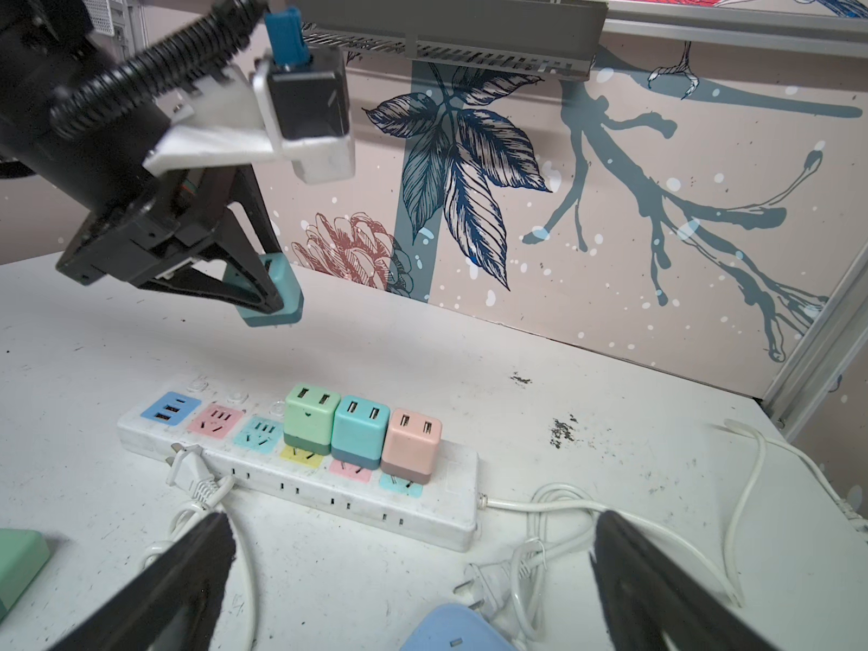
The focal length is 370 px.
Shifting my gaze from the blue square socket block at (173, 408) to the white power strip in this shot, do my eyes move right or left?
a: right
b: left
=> a
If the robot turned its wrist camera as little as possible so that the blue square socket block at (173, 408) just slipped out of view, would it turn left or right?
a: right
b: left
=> a
